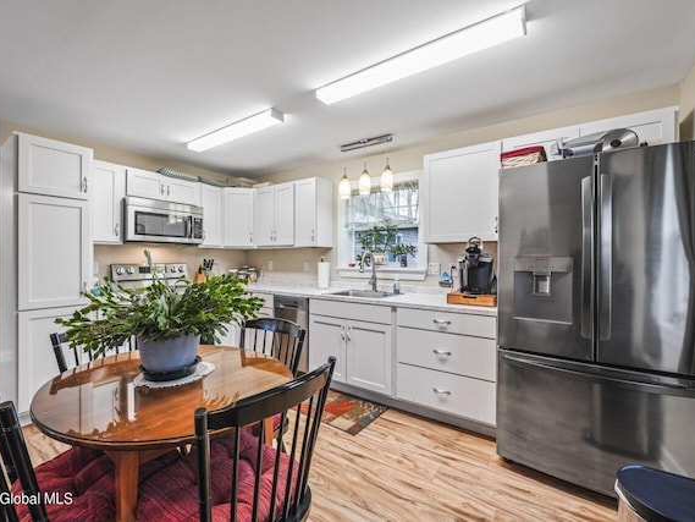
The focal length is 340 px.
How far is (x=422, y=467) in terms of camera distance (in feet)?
6.70

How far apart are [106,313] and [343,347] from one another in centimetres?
200

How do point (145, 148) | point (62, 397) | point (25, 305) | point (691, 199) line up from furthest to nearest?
point (145, 148) > point (25, 305) > point (691, 199) > point (62, 397)

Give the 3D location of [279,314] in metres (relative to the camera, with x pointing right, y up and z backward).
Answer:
(-0.71, -0.55, -3.47)

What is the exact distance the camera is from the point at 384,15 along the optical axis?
166 centimetres

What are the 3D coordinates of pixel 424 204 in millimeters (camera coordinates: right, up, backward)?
(685, 503, -3048)

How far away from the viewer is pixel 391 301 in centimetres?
274

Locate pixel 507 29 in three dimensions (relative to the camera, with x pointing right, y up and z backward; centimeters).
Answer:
(79, 114, -169)

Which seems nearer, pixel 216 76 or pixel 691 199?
pixel 691 199

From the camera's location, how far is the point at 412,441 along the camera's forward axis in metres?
2.32

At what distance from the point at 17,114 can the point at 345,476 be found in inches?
145

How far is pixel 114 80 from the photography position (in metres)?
2.21

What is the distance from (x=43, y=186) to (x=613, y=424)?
404 centimetres

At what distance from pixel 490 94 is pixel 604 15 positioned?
31.5 inches

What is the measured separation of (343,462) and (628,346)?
1675 millimetres

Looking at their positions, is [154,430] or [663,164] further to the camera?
[663,164]

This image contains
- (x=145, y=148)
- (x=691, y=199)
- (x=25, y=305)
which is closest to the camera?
(x=691, y=199)

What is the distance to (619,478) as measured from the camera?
47.2 inches

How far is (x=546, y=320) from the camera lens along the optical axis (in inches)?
75.2

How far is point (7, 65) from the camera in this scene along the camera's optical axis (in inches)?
79.4

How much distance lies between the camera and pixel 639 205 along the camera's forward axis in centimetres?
169

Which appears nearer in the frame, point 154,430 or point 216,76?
point 154,430

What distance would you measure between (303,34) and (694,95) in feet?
7.74
